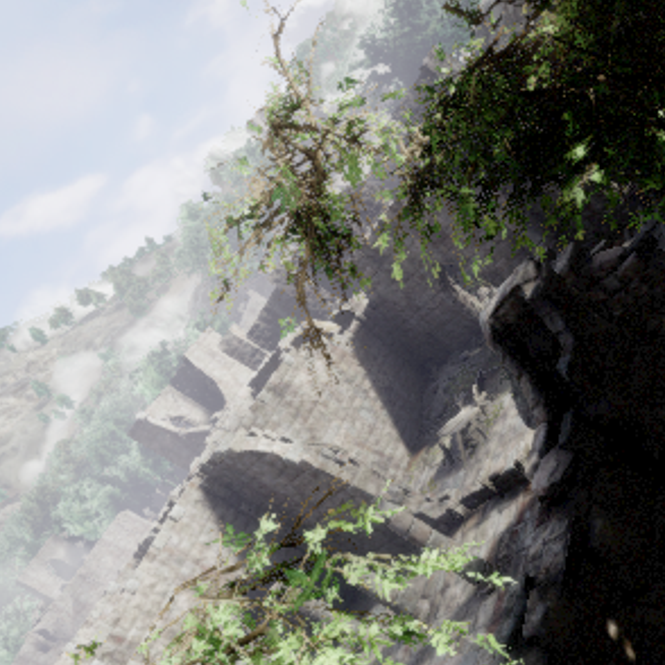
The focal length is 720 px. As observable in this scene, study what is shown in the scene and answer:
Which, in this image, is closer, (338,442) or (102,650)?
(102,650)

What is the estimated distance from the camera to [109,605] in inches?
1297

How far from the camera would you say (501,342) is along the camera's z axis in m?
8.57

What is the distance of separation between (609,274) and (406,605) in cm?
1129

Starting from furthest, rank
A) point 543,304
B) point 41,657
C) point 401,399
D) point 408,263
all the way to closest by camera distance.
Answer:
point 41,657, point 401,399, point 408,263, point 543,304

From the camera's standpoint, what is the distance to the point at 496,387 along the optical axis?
25730mm

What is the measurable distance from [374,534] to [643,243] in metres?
14.7

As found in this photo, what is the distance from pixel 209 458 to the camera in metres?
25.7

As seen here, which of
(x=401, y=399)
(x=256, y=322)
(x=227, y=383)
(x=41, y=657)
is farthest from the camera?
(x=41, y=657)

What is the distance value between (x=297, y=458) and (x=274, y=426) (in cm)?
564

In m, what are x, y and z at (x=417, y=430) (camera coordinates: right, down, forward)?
(3.73, 4.15, 30.94)

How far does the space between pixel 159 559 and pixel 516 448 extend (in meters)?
12.3

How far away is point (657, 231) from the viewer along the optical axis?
19.2 meters

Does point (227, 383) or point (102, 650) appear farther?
point (227, 383)

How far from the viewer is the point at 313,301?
40.8 m

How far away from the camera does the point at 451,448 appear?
26518 mm

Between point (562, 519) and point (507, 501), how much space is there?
42.7 ft

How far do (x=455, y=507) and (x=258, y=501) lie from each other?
7.61 meters

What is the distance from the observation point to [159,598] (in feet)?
80.0

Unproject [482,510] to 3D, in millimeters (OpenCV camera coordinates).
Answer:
(4370, 5057, 20710)

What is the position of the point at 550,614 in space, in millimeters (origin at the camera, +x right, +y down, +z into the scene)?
(1844, 2352, 6039)

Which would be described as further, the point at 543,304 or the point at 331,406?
the point at 331,406

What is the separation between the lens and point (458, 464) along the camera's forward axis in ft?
82.0
